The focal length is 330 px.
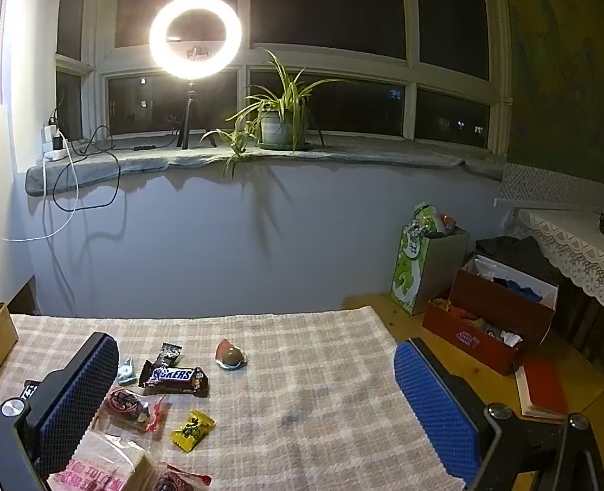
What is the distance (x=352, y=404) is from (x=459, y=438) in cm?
31.8

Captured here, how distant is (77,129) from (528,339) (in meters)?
1.870

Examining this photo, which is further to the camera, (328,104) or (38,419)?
(328,104)

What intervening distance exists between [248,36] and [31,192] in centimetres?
117.7

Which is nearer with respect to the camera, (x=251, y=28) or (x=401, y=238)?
(x=401, y=238)

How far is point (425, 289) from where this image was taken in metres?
0.941

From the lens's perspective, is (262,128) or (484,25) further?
(484,25)

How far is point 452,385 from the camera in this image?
0.084 m

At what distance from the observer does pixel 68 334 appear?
404mm

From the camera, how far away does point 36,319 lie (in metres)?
0.416

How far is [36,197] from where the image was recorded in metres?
0.699

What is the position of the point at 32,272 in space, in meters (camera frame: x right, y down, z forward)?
(-0.806, 0.085, 0.767)

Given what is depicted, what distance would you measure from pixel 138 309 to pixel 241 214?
42.8 centimetres

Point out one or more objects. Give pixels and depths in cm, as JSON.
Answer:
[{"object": "Snickers", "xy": [173, 378], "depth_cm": 34.7}, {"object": "yellow candy", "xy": [192, 431], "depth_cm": 29.3}]

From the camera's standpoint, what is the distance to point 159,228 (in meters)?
0.830

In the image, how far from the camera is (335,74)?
1511 mm

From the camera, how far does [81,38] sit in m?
1.073

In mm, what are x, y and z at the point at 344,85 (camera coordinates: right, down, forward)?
(234, -804, 1551)
